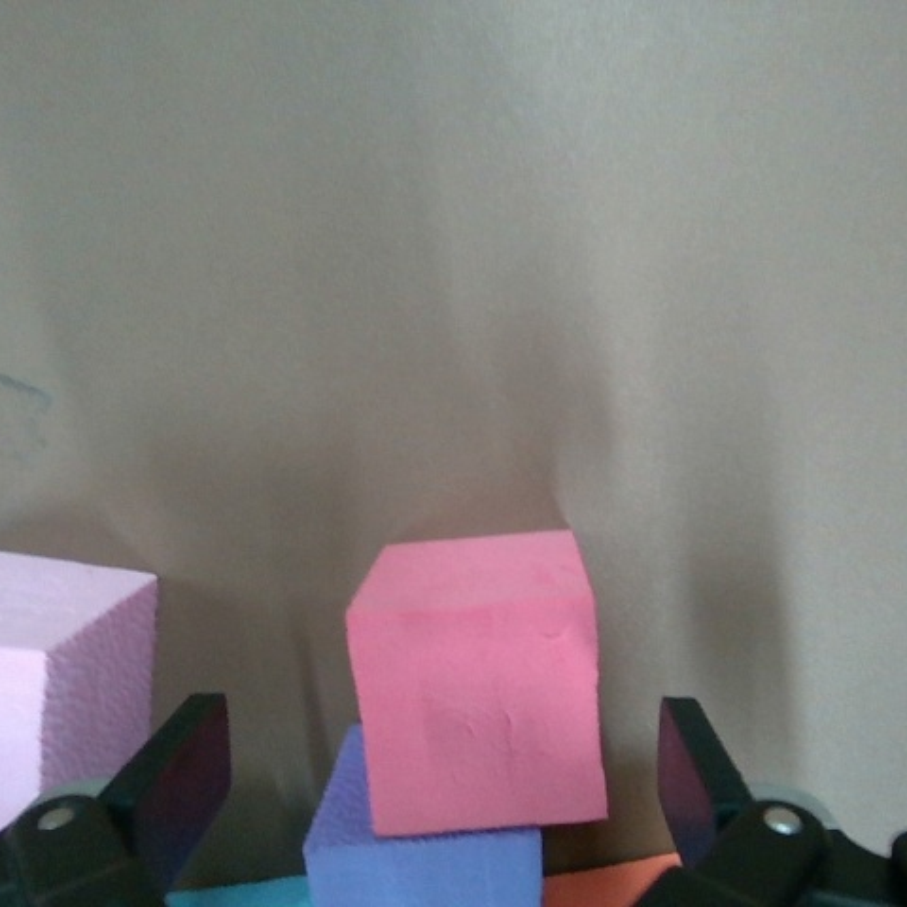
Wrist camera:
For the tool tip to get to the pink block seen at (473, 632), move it 0.6 centimetres right, 2.1 centimetres up and 1.2 centimetres forward.
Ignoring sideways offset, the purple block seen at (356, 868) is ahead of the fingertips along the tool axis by 1.3 centimetres.
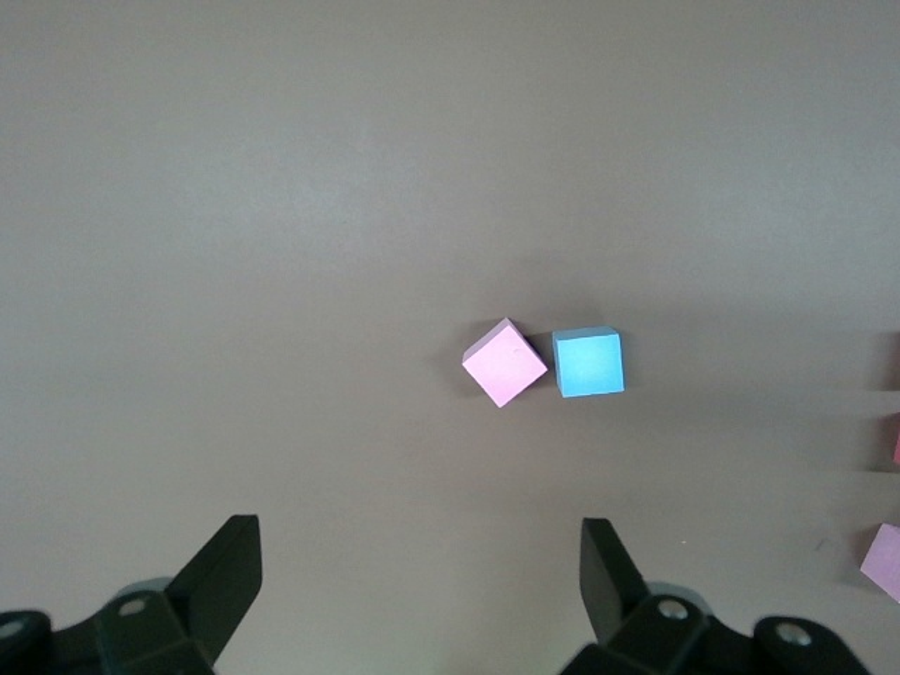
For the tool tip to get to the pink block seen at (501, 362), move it 5.6 centimetres right, 1.0 centimetres up and 38.5 centimetres forward.
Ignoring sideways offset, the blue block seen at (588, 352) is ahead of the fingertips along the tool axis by 38.0 centimetres.
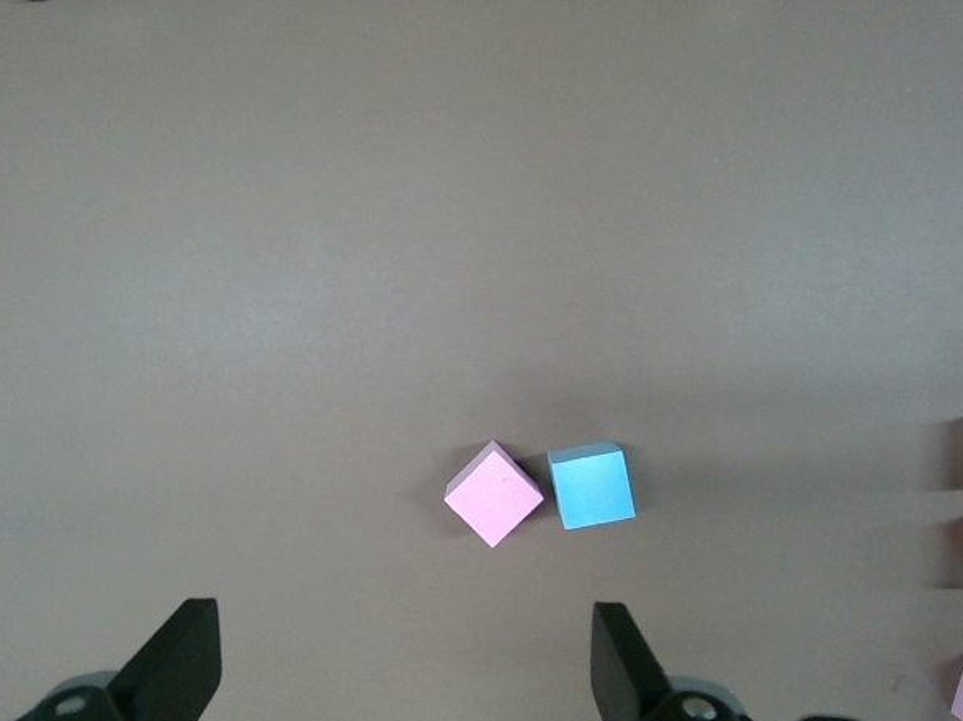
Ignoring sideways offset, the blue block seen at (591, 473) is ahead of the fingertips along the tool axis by 37.5 centimetres.
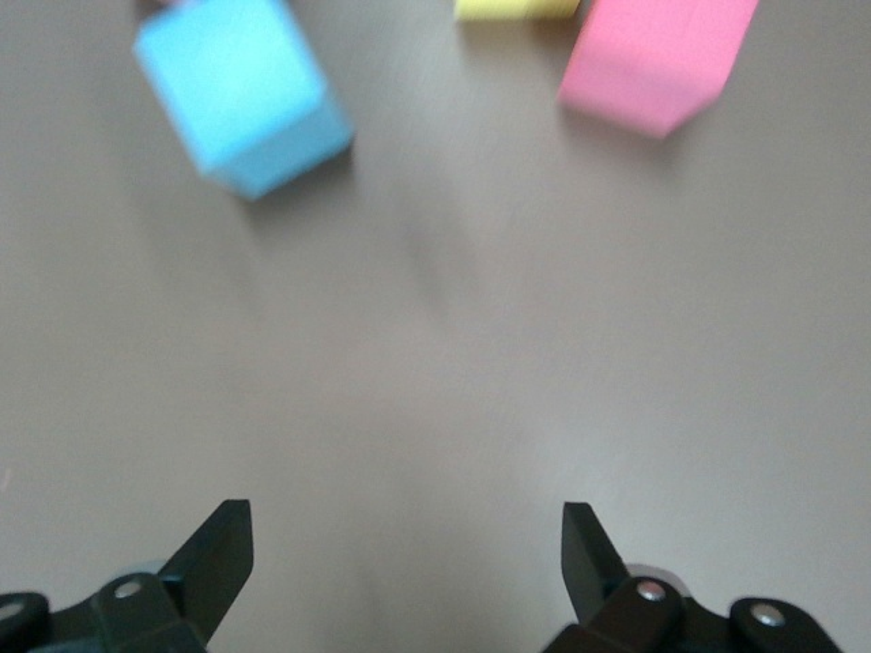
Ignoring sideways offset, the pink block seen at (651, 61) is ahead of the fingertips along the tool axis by 5.9 centimetres.
